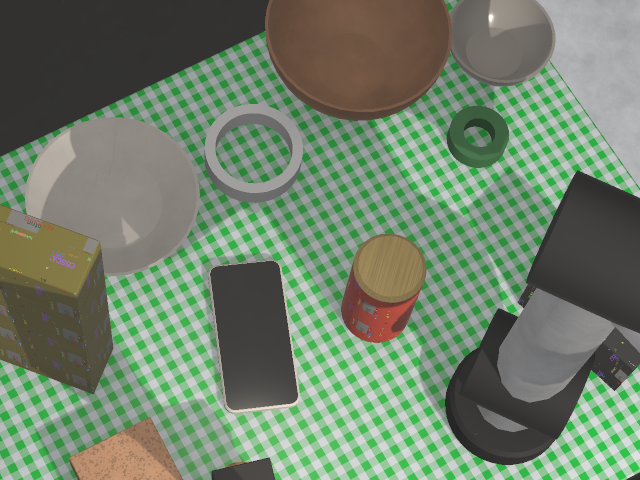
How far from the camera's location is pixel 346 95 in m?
1.60

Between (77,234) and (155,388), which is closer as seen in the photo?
(77,234)

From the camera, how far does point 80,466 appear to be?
4.614ft

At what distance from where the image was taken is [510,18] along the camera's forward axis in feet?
5.37

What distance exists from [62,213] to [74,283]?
31.8cm

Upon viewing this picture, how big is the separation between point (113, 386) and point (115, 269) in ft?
0.36

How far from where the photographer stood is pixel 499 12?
163.6cm

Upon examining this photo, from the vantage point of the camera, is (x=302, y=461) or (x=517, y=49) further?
(x=517, y=49)

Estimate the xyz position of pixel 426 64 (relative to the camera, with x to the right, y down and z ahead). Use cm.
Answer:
(10.7, -17.7, 158.7)

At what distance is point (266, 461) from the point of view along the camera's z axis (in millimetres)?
1390

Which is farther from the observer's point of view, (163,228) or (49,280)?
(163,228)

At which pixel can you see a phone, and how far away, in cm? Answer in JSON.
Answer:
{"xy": [253, 337], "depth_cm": 148.8}

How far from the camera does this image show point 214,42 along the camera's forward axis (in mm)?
2300

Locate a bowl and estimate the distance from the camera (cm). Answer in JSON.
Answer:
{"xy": [501, 40], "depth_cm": 163.7}

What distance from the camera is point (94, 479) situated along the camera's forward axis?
140.3 centimetres

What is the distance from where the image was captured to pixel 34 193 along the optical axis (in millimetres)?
1511

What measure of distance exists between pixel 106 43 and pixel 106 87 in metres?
0.12

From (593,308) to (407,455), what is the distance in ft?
1.41

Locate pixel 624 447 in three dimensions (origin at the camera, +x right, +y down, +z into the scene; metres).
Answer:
(0.287, 0.196, 1.486)
